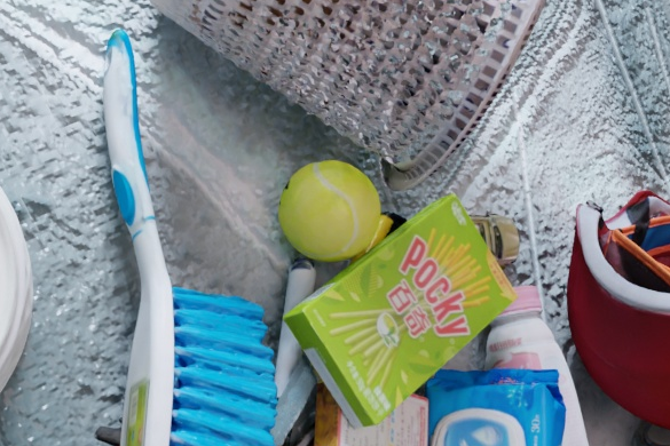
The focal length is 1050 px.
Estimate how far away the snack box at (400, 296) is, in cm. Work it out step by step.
Opposite edges: (318, 378), (489, 247)
True span ≈ 13.7 cm
Span in the image = √((489 - 318)² + (378 - 247)²) = 215 px
Depth = focal length · true span / span in the image = 1050 · 13.7 / 215 = 66.9 cm
